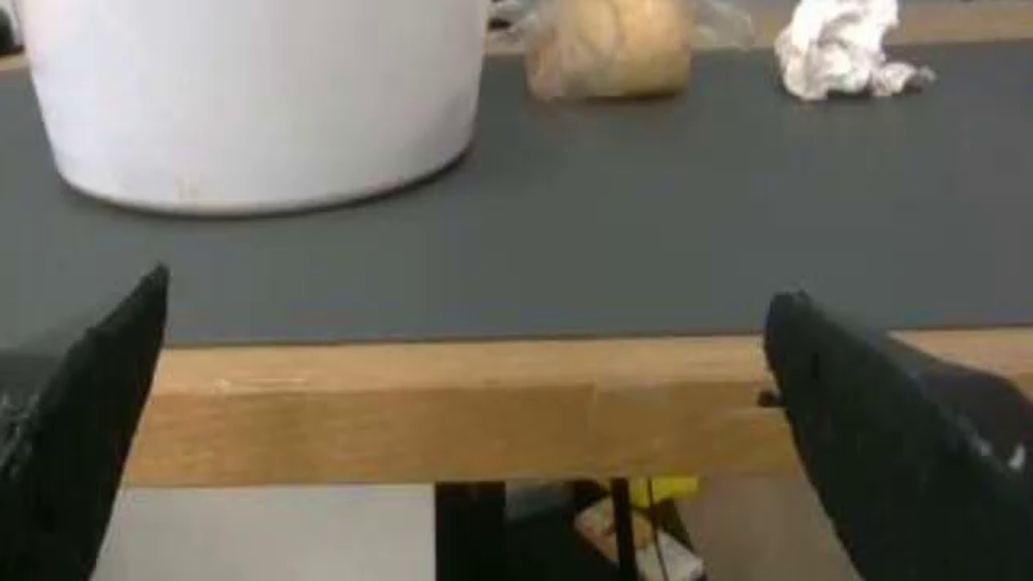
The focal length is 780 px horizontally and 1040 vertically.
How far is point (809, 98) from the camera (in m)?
0.428
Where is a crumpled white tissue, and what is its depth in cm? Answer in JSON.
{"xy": [846, 39], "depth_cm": 43.0}
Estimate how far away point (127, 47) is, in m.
0.273
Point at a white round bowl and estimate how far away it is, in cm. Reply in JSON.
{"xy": [254, 26], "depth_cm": 26.7}
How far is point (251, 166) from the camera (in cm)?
28.8
